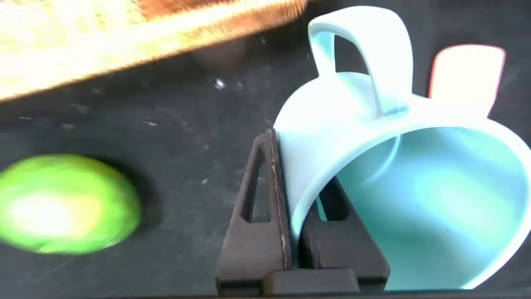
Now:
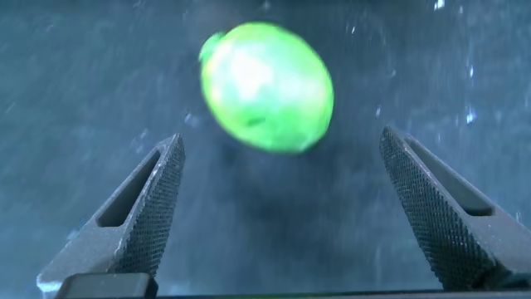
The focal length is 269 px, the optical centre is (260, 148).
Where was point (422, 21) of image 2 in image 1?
[212, 101]
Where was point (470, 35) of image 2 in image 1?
[260, 100]
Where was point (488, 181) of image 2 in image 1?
hidden
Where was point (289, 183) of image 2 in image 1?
[148, 265]
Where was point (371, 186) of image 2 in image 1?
hidden
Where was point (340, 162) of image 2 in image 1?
[190, 234]
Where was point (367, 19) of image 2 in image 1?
[162, 113]
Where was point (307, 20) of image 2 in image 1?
[108, 128]
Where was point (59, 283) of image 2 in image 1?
on the gripper
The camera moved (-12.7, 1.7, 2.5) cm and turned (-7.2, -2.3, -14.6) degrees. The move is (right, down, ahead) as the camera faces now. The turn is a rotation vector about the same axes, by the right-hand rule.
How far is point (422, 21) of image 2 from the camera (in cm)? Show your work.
Same point in image 1: (212, 101)
Lens distortion: small
Without the rotation = (212, 101) rotated by (7.2, 2.3, 14.6) degrees = (240, 56)
Disparity in x = 240 - 422 = -182 px
Pixels from centre = 240 - 260 = -20 px
Depth = (focal length × move right - pixels from centre × move ahead) / disparity = (269 × (-12.7) - (-20) × 2.5) / (-182) = (-3416.3 - (-50)) / (-182) = -3366.3 / (-182) = 18.5 cm
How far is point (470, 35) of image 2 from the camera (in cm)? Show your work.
Same point in image 1: (260, 100)
Lens distortion: small
Without the rotation = (260, 100) rotated by (7.2, 2.3, 14.6) degrees = (288, 67)
Disparity in x = 288 - 470 = -182 px
Pixels from centre = 288 - 260 = 28 px
Depth = (focal length × move right - pixels from centre × move ahead) / disparity = (269 × (-12.7) - 28 × 2.5) / (-182) = (-3416.3 - 70) / (-182) = -3486.3 / (-182) = 19.2 cm
